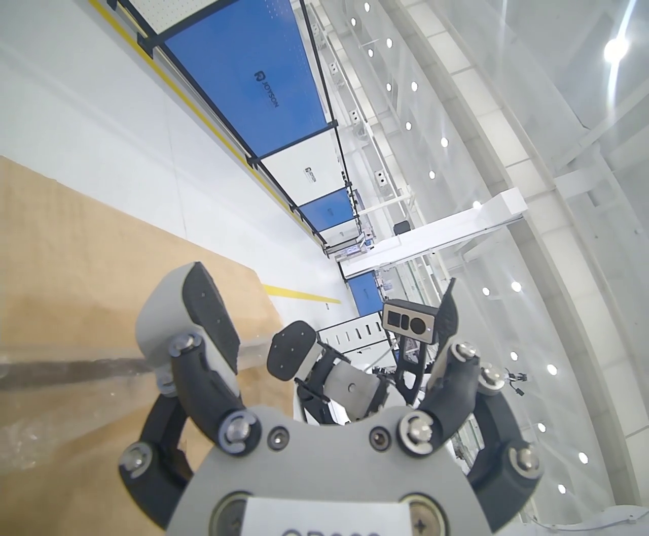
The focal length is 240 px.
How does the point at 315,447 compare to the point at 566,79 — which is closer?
the point at 315,447

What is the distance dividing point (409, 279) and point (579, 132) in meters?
4.50

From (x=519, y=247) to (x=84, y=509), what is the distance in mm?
6653

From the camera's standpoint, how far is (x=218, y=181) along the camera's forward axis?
2.00 metres

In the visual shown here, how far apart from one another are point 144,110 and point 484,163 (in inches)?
235.38

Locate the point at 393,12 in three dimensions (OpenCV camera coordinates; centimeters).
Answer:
(148.5, -595.7, 524.5)

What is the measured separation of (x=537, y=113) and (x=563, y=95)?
54.9cm

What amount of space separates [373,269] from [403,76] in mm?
4821

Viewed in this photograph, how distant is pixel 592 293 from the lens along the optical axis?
162.76 inches

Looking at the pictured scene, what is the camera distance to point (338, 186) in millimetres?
3745

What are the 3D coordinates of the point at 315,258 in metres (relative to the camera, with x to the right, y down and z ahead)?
(-0.248, -0.190, 4.645)

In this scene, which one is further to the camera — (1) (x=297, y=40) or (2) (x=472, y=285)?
(2) (x=472, y=285)

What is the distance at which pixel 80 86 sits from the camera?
983 millimetres

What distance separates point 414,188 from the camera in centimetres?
640.2

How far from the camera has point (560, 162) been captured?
13.651ft

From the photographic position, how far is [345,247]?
558.4 cm

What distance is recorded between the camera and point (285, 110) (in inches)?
92.04

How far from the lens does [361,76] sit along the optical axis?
653.0cm

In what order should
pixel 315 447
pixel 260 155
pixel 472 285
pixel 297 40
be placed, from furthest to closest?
pixel 472 285, pixel 260 155, pixel 297 40, pixel 315 447

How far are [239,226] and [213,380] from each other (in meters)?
2.20

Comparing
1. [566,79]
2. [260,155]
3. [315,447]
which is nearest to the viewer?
[315,447]

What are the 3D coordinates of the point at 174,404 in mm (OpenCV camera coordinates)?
(-53, 47, 80)

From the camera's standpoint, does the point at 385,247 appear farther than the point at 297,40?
Yes
